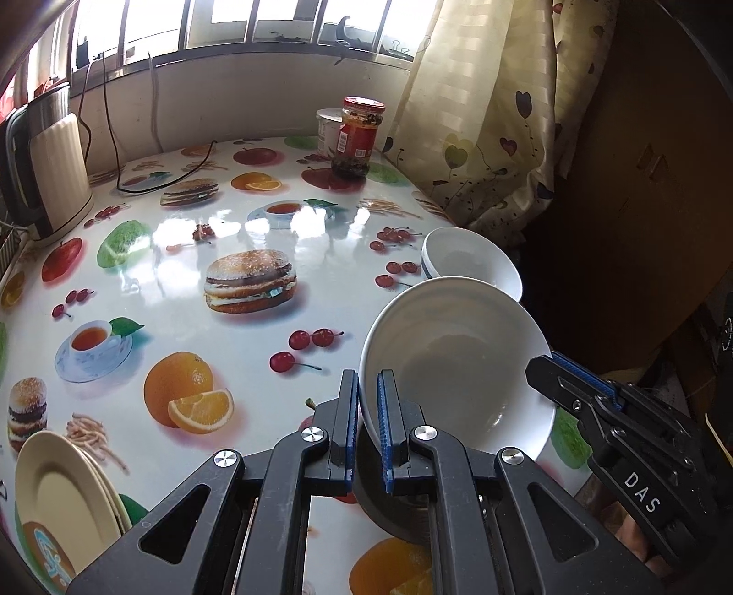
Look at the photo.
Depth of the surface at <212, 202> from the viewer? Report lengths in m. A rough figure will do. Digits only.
0.33
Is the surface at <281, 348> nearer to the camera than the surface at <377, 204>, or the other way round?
surface at <281, 348>
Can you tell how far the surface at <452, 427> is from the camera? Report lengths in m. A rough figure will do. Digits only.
0.14
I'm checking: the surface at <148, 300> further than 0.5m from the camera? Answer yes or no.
no
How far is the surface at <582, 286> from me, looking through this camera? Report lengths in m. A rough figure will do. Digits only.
0.74
